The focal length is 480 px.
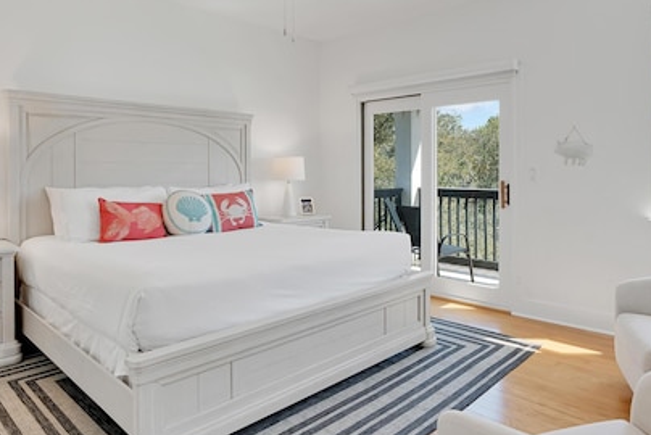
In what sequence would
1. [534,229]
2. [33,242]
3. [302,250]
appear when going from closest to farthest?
1. [302,250]
2. [33,242]
3. [534,229]

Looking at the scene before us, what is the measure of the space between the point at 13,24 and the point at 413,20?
3353 millimetres

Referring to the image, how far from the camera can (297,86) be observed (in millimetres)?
5295

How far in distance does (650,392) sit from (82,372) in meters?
2.32

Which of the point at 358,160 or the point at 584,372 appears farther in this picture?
the point at 358,160

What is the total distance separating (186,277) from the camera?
2085mm

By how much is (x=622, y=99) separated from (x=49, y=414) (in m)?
4.04

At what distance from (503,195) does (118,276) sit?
3.16 metres

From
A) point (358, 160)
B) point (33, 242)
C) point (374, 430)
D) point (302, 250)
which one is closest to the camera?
point (374, 430)

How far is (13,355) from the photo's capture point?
3.11 meters

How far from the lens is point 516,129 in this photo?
395cm

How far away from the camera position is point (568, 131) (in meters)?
3.67

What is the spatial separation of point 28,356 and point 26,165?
4.26 feet

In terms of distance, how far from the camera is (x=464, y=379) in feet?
9.38

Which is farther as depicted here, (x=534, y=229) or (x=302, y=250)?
(x=534, y=229)

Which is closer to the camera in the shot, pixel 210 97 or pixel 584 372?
pixel 584 372

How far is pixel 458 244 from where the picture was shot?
4.54 meters

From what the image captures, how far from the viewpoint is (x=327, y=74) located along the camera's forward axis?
17.8 feet

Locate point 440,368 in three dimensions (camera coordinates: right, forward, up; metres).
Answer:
(0.71, 3.01, -0.91)

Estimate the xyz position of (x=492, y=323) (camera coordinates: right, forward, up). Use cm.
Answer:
(134, 390, -83)

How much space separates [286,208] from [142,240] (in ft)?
6.45

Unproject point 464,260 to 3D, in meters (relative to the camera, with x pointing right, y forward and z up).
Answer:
(1.31, 4.53, -0.39)

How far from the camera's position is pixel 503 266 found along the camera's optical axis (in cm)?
420
